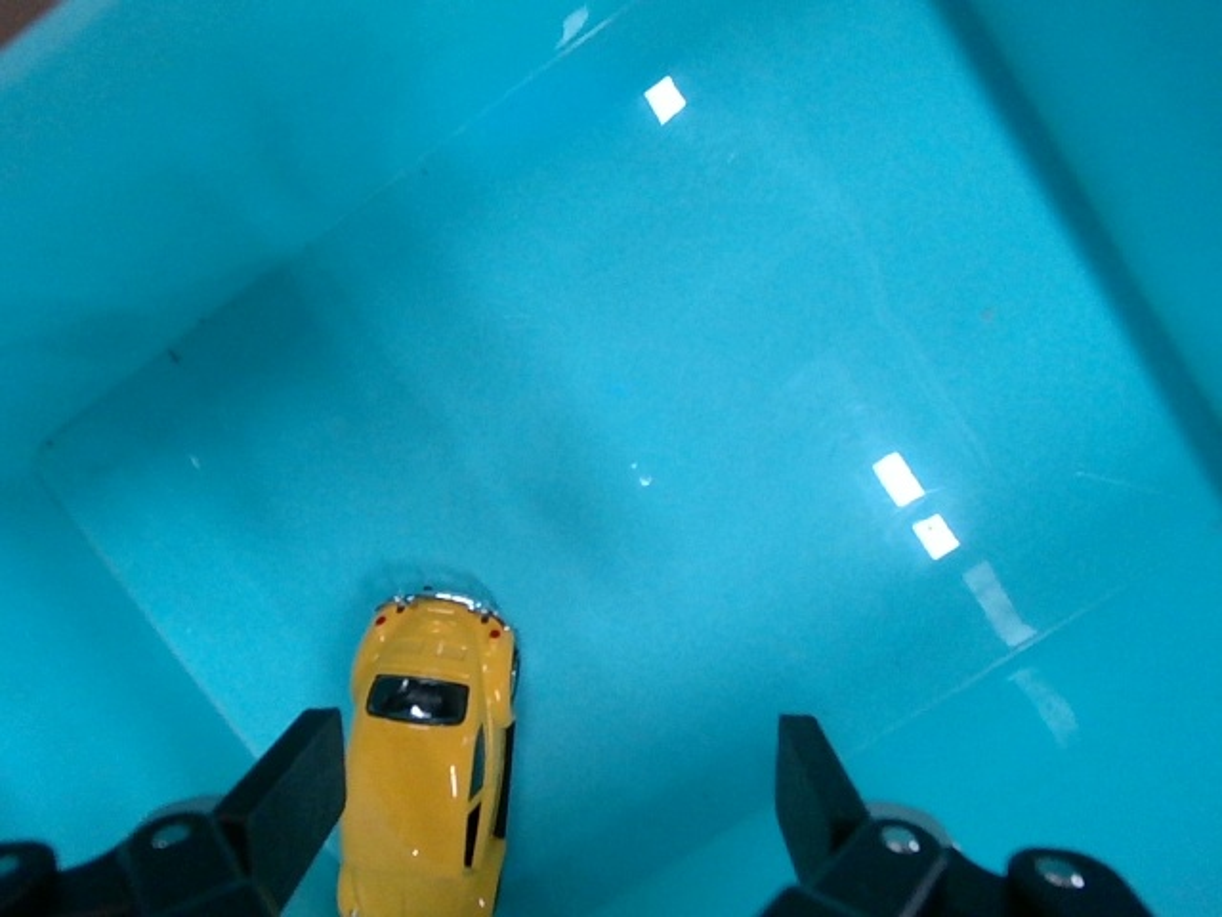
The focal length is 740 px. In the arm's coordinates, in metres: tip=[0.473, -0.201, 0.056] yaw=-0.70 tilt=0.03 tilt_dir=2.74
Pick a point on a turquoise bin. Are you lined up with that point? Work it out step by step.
Turquoise bin: at (774, 339)
Going straight down, the gripper lands at: (582, 639)
Error right in the picture: about 0.056 m
Error up in the picture: about 0.087 m
Picture right, in the arm's axes = (cos(yaw), sin(yaw)) = (cos(-0.70), sin(-0.70)) = (0.765, -0.644)
Picture up, in the arm's axes = (-sin(yaw), cos(yaw)) = (0.644, 0.765)
Move = error right * picture right + error up * picture up = 0.056 * (0.765, -0.644) + 0.087 * (0.644, 0.765) = (0.099, 0.030) m
Target = tip + move = (0.473, -0.201) + (0.099, 0.030) = (0.572, -0.171) m
Length of the move = sqrt(0.099^2 + 0.030^2) = 0.103 m
Lined up (within 0.02 m)? 0.103 >= 0.02, so no
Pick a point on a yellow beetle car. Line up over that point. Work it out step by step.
Yellow beetle car: at (434, 669)
Going straight down, the gripper lands at: (582, 639)
Error right in the picture: about -0.038 m
Error up in the picture: about 0.000 m
Picture right, in the arm's axes = (cos(yaw), sin(yaw)) = (cos(-0.70), sin(-0.70)) = (0.765, -0.644)
Picture up, in the arm's axes = (-sin(yaw), cos(yaw)) = (0.644, 0.765)
Move = error right * picture right + error up * picture up = -0.038 * (0.765, -0.644) + 0.000 * (0.644, 0.765) = (-0.029, 0.024) m
Target = tip + move = (0.473, -0.201) + (-0.029, 0.024) = (0.444, -0.177) m
Length of the move = sqrt((-0.029)^2 + 0.024^2) = 0.038 m
Already lined up (within 0.02 m)? 0.038 >= 0.02, so no
